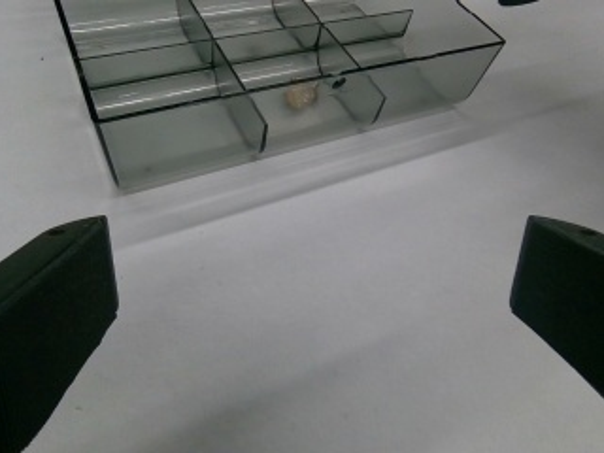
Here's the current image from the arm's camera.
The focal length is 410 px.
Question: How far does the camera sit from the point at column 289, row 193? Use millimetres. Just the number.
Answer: 183

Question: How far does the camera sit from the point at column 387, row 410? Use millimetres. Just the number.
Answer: 140

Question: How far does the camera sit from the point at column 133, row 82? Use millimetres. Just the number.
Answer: 198

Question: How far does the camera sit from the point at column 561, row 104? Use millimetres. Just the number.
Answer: 256

